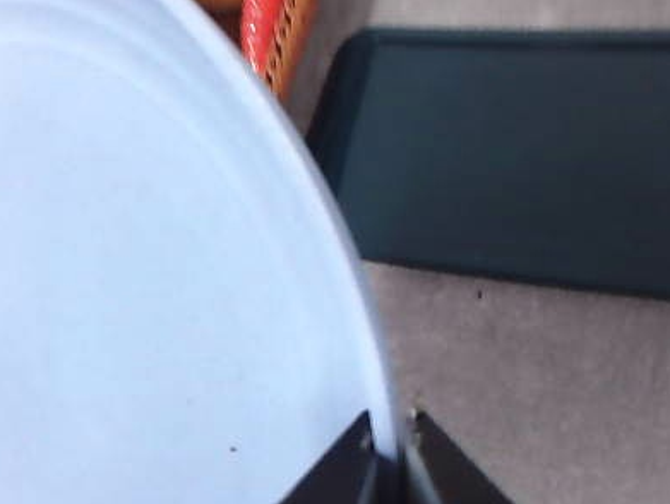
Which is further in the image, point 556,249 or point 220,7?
point 220,7

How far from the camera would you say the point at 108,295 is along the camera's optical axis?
168 mm

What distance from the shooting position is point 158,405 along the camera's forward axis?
0.168 m

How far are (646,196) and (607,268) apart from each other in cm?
4.6

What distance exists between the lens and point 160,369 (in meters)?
0.166

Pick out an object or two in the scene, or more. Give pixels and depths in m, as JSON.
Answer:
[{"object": "pale blue plate", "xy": [88, 266], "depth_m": 0.169}]

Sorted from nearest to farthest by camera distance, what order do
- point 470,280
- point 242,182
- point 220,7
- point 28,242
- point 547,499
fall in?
point 242,182 < point 28,242 < point 547,499 < point 470,280 < point 220,7

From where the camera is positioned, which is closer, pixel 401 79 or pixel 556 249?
pixel 556 249

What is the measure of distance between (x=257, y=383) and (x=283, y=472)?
19mm

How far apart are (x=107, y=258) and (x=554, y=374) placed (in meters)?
0.275

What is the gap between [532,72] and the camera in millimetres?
460

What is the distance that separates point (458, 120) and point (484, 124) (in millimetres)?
16

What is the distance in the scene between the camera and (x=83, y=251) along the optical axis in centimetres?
16.8

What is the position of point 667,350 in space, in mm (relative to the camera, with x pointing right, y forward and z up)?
(163, 367, -48)

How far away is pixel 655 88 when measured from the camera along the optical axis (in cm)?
42.6

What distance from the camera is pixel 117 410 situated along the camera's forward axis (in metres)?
0.174

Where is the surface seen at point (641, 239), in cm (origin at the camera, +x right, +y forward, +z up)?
(15.9, 39.3, 0.7)

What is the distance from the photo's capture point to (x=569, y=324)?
0.391 m
